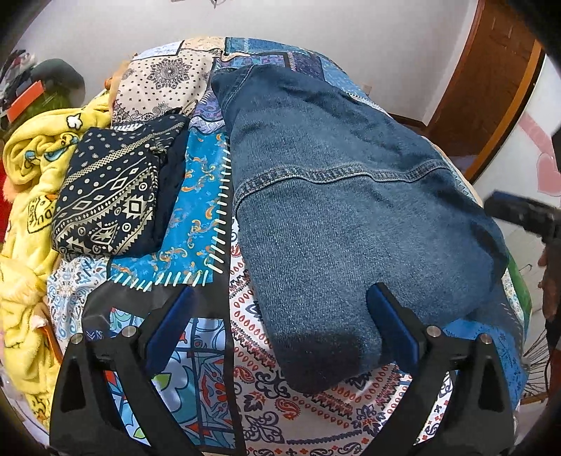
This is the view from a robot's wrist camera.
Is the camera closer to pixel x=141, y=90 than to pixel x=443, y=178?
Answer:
No.
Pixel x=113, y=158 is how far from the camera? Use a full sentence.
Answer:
Pixel x=113, y=158 sits 23 centimetres from the camera.
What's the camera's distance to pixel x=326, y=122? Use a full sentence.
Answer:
From the viewpoint of this photo, pixel x=326, y=122 is 18 centimetres away.
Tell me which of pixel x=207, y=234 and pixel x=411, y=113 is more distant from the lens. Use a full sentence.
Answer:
Seen from the camera, of pixel x=207, y=234 and pixel x=411, y=113 the further one is pixel x=411, y=113.
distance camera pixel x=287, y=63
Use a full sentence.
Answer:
From the viewpoint of this photo, pixel x=287, y=63 is 41 centimetres away.
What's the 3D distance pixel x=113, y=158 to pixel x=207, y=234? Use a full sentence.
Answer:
The distance from pixel x=113, y=158 to pixel x=207, y=234 is 21 centimetres.
